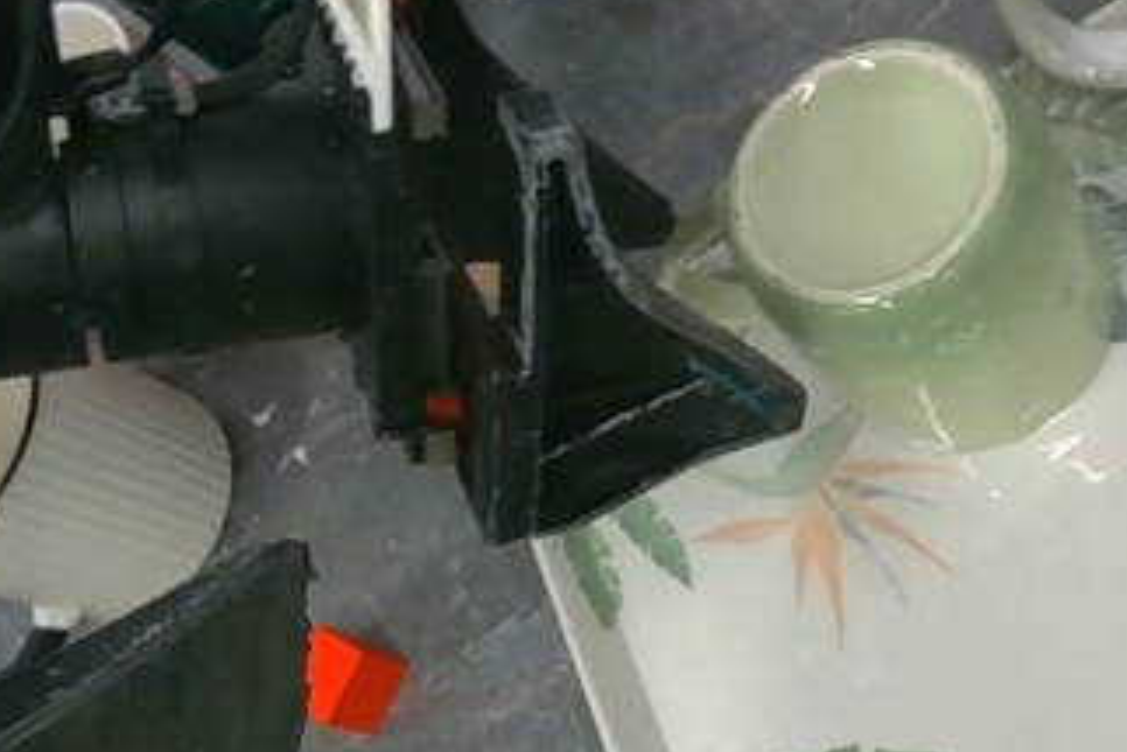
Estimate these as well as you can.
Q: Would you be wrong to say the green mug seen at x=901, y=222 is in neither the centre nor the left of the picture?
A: no
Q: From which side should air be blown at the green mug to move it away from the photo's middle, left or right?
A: left
